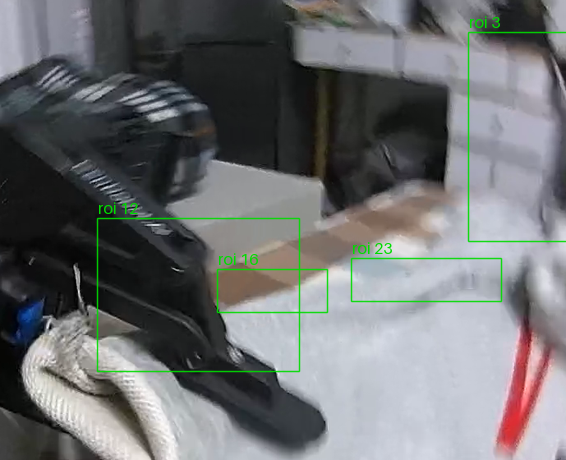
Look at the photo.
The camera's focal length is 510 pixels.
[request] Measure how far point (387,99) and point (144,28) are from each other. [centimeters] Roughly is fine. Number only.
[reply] 119
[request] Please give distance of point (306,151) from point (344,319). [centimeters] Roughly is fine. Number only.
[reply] 180
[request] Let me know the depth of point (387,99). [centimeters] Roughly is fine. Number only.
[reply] 209
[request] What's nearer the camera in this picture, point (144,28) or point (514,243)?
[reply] point (514,243)
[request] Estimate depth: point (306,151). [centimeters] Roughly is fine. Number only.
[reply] 208
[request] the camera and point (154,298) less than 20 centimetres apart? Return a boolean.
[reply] true
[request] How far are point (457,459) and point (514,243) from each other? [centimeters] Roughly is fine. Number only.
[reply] 32
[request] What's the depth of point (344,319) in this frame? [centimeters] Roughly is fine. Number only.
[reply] 32
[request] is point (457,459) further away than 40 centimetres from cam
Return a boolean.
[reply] false
